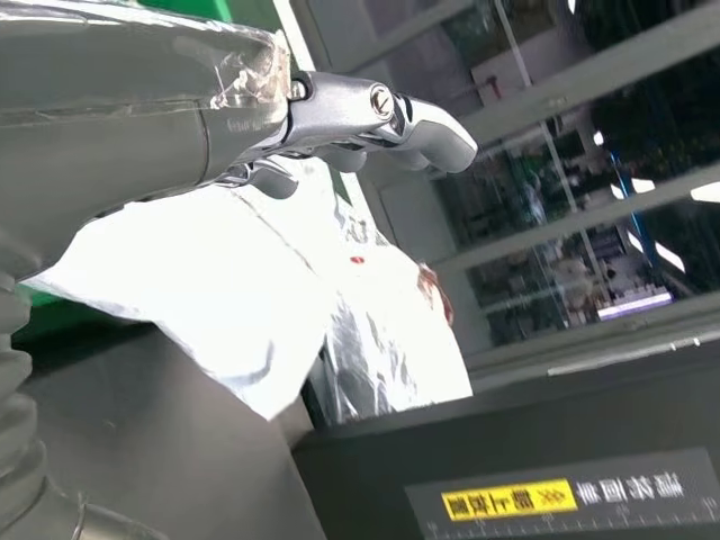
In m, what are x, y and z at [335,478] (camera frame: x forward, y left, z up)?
(0.411, 0.021, -0.177)

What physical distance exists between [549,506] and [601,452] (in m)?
0.057

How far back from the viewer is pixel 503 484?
35.5cm

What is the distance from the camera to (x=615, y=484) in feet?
1.065

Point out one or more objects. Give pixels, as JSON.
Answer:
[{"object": "parcel", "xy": [243, 281]}]

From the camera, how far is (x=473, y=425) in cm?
35.6

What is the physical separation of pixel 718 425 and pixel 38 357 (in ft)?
1.307

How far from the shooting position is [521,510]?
1.159ft

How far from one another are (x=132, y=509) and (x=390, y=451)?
7.51 inches

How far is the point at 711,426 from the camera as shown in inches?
11.72

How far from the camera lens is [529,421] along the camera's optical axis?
1.114ft

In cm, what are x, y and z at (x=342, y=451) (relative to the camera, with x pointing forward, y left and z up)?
(40.4, 1.5, -15.1)

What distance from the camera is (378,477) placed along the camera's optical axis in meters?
0.395

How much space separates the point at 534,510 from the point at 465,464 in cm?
5.6

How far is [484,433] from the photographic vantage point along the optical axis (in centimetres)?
35.4
